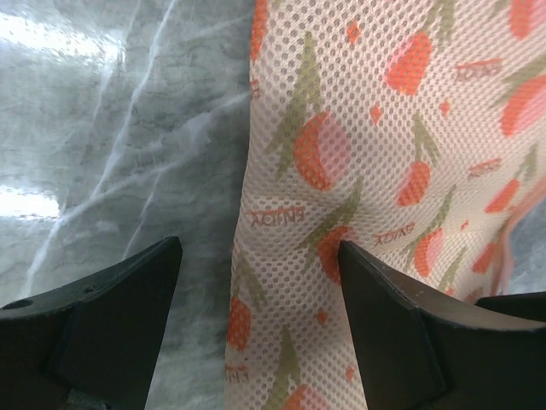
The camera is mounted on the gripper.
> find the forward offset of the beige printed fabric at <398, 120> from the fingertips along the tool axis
roughly 3.2 centimetres
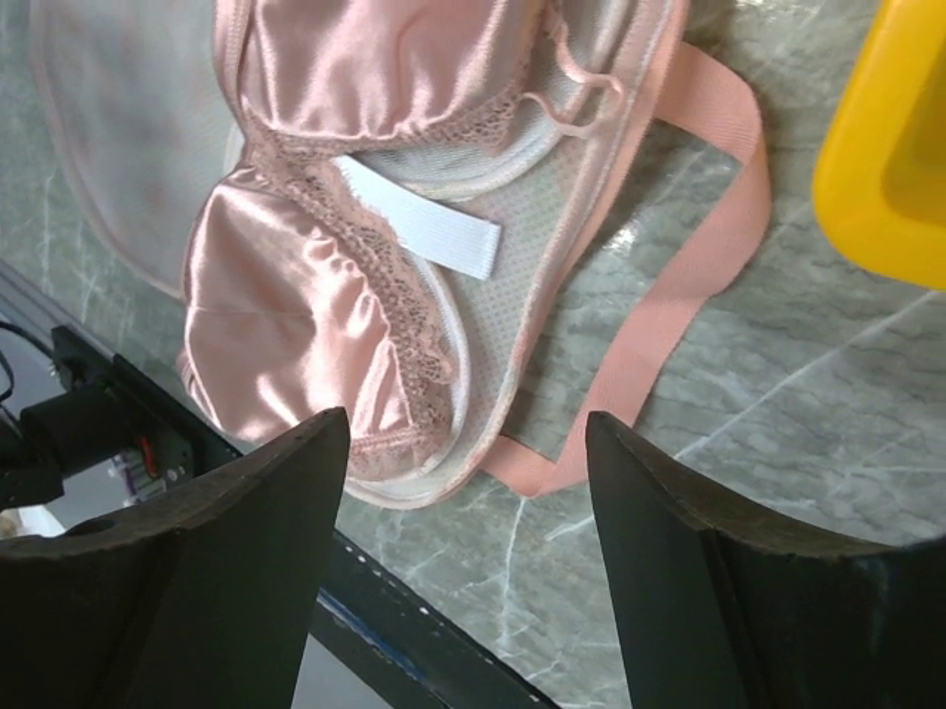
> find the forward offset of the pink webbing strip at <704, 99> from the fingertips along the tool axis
roughly 8.6 centimetres
